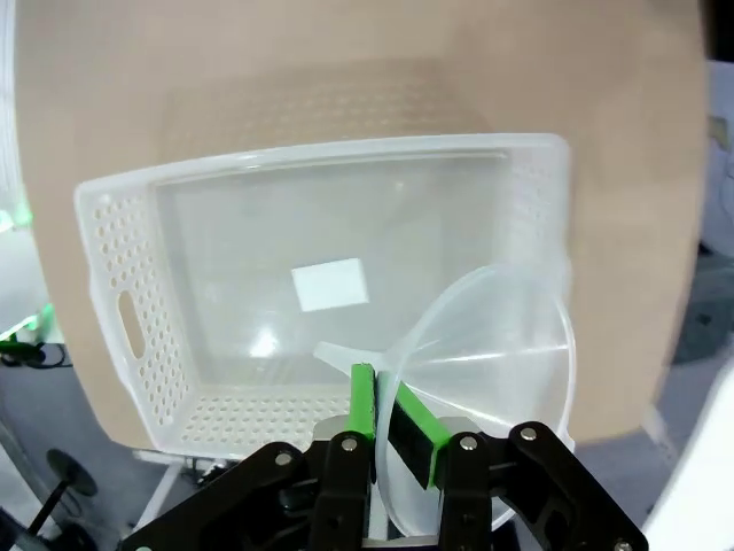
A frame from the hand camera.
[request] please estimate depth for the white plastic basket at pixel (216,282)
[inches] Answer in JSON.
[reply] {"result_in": 12.4}
